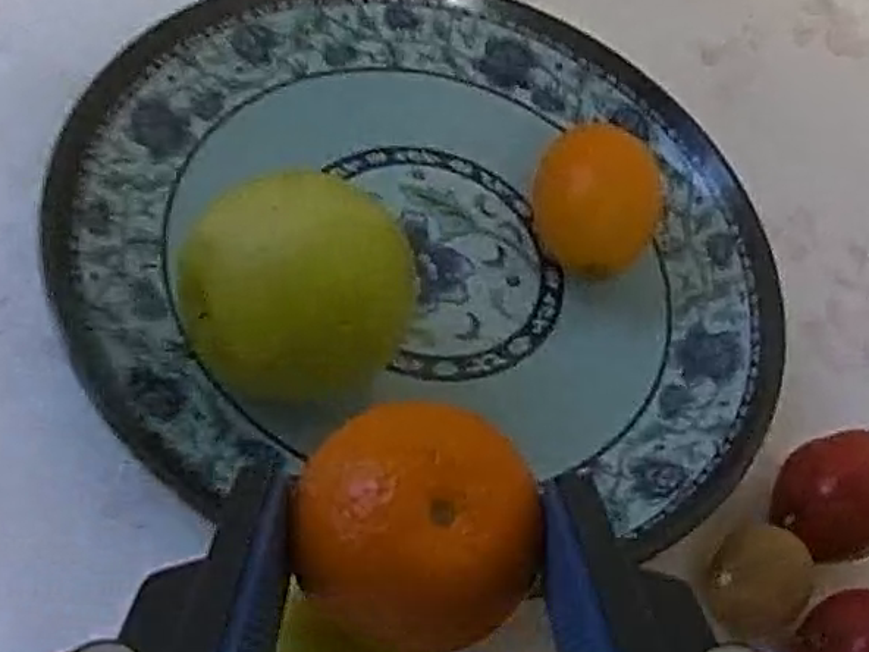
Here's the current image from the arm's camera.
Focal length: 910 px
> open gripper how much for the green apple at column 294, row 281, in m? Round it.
0.05 meters.
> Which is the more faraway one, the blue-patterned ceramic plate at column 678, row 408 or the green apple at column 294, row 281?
The blue-patterned ceramic plate.
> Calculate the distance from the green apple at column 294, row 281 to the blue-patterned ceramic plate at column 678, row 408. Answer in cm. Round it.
10 centimeters.
